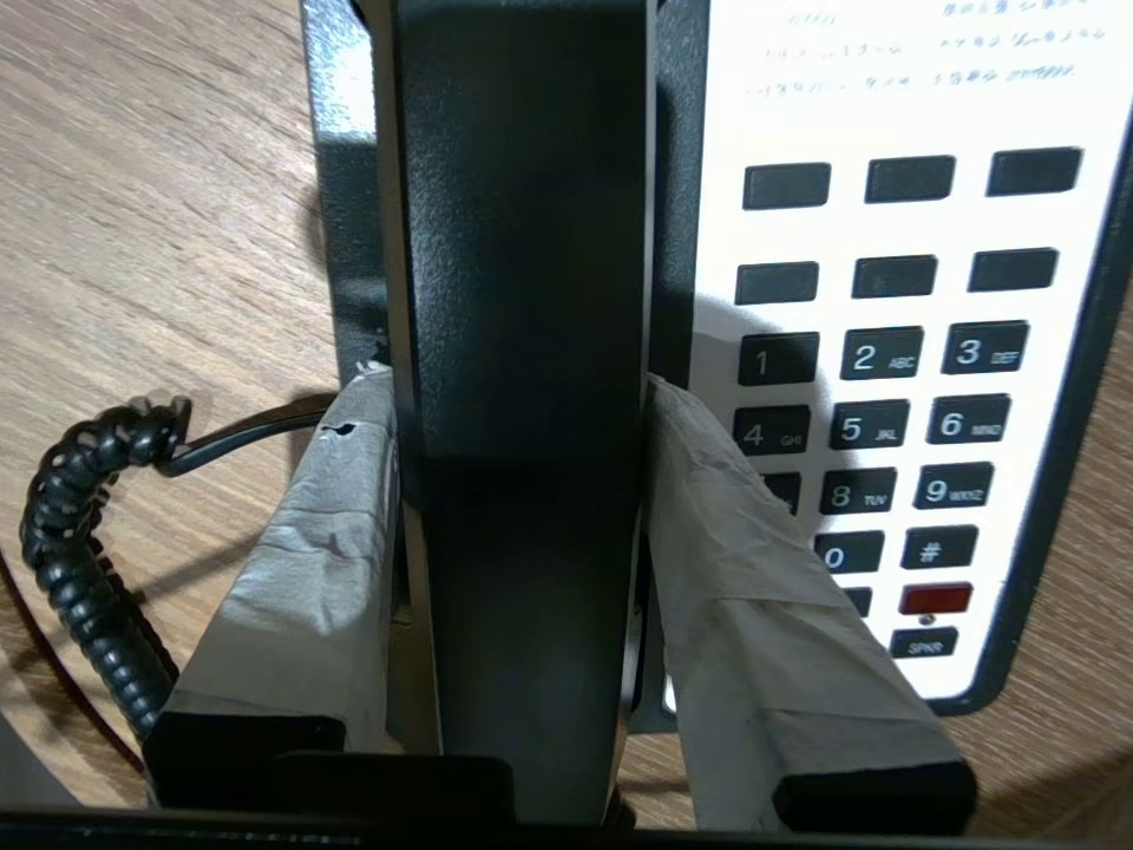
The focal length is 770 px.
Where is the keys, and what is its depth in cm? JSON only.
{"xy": [879, 353], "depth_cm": 15.4}
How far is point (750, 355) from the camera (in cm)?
15.5
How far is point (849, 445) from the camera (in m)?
0.160
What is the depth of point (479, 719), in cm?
10.1
